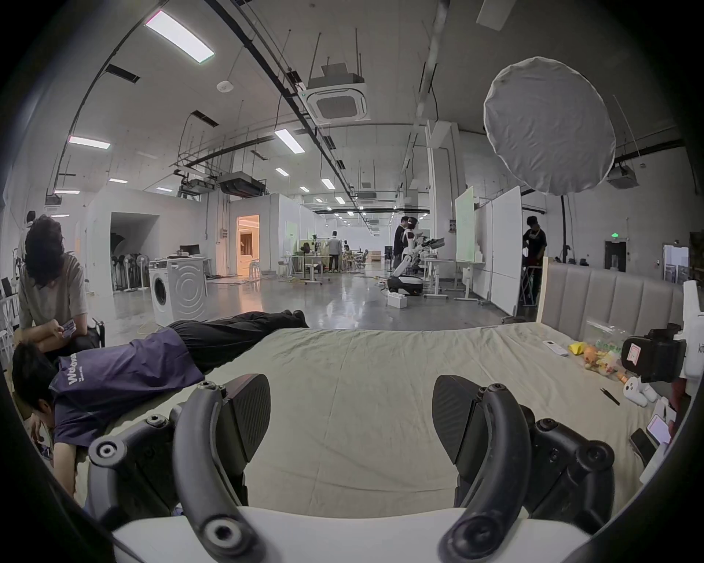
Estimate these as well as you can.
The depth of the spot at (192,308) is 205.5 centimeters.
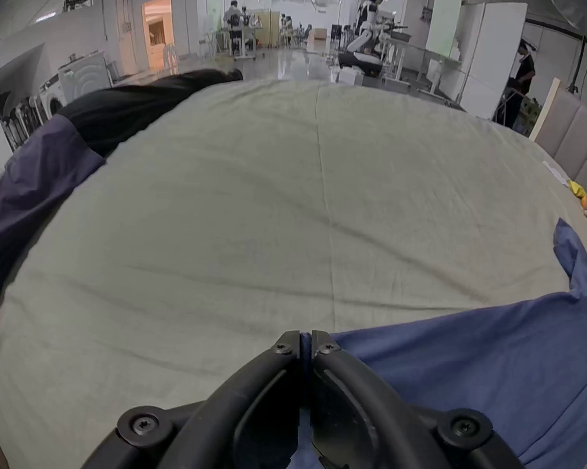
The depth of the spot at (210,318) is 16.9 centimeters.
